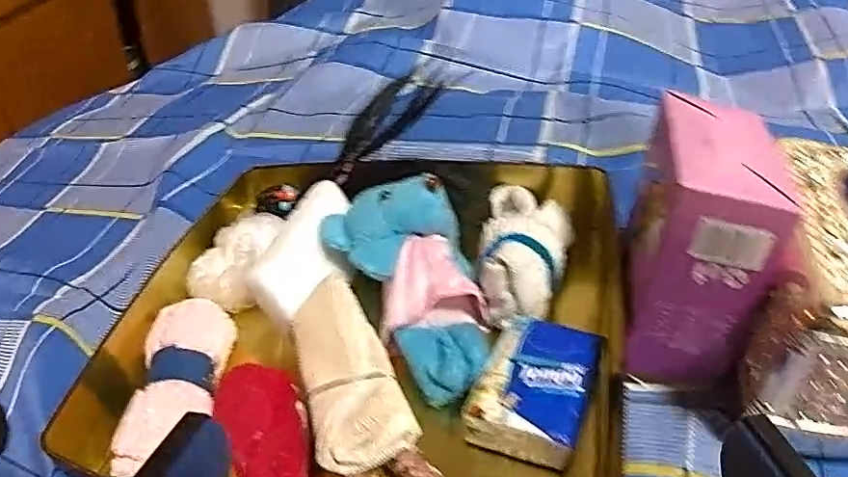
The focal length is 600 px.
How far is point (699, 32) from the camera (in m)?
0.813
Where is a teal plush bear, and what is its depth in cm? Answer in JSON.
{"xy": [397, 224], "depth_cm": 34.2}
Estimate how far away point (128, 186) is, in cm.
54.4
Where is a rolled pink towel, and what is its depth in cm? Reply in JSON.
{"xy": [161, 386], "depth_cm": 27.9}
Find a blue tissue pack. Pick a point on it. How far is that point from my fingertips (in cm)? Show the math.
Where the fingertips would meet: at (479, 405), depth ≈ 12.9 cm
Blue tissue pack: at (542, 386), depth ≈ 27.9 cm
Forward = object depth - fingertip depth = 27.9 - 12.9 = 15.0 cm
Right of the fingertips ≈ 3.1 cm
Down from the fingertips ≈ 3.3 cm
Distance = sqrt(forward^2 + right^2 + down^2) = sqrt(15.0^2 + 3.1^2 + 3.3^2) = 15.7 cm
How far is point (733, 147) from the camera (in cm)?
26.2
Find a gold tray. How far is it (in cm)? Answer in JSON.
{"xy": [612, 338], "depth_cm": 28.7}
